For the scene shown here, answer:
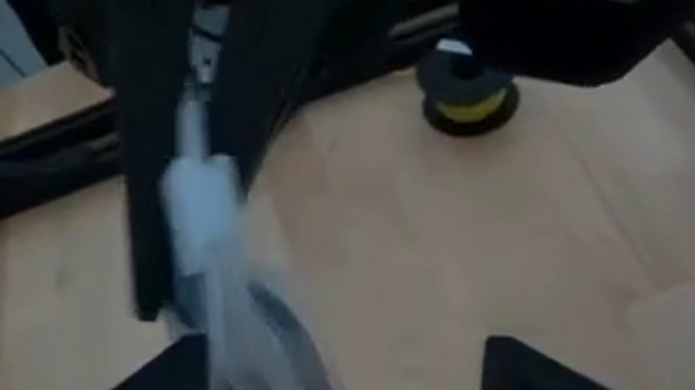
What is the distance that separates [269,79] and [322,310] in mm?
360

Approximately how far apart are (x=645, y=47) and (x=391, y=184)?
353mm

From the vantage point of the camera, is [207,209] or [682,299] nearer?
[207,209]

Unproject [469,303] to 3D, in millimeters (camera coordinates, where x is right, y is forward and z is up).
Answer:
(71, 449, -65)

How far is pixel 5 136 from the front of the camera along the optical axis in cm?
65.8

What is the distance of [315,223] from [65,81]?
330mm

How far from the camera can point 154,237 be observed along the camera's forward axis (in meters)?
0.11

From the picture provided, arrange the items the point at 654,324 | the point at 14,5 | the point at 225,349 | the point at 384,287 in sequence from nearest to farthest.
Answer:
the point at 225,349, the point at 654,324, the point at 384,287, the point at 14,5

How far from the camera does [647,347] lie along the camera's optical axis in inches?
16.10

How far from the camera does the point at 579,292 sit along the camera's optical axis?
439 millimetres

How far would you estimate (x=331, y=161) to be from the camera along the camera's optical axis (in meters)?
0.55

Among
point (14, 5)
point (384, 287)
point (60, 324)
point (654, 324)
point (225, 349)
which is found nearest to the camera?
point (225, 349)

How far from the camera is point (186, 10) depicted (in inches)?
4.63

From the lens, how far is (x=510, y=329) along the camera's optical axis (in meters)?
0.43

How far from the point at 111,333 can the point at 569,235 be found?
30.4 cm

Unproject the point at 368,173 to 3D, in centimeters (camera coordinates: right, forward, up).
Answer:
(1.3, 53.4, 1.5)

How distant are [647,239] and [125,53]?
400 millimetres

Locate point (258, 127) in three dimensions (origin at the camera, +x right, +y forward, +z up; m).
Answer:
(-0.014, 0.116, 0.010)

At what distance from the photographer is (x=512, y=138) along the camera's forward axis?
1.722 ft

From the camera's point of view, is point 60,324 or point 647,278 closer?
point 647,278

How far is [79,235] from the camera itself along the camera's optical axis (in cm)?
55.9
